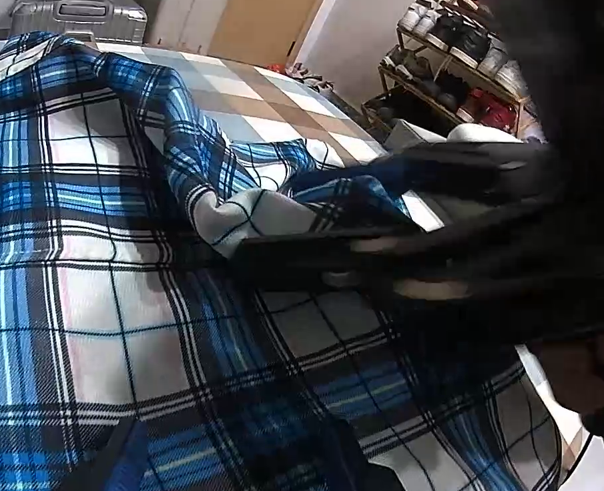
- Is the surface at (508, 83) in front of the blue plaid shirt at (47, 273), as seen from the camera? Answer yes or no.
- No
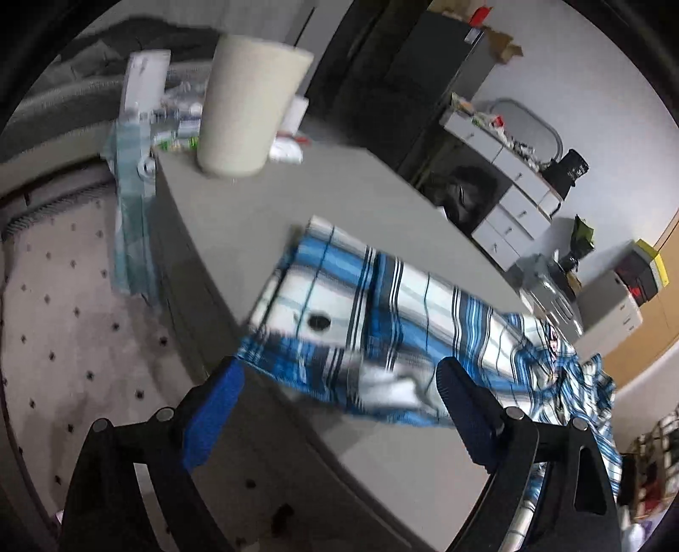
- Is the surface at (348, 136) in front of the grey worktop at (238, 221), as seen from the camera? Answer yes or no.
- No
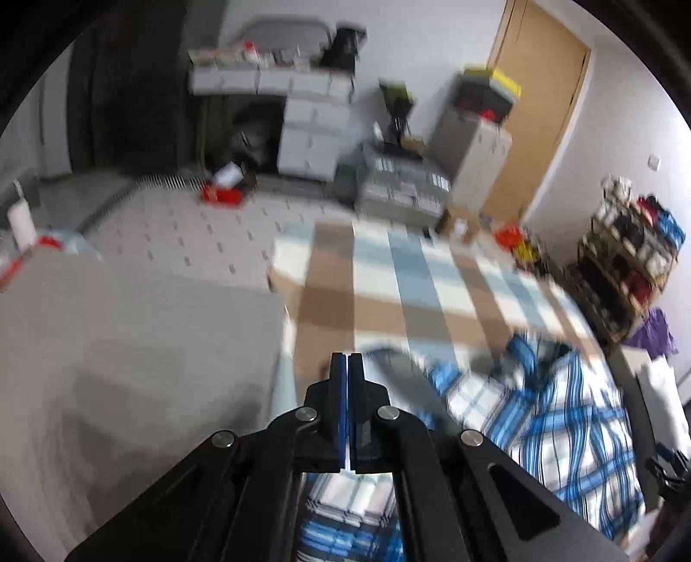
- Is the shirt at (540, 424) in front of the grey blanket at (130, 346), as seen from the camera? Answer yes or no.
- No
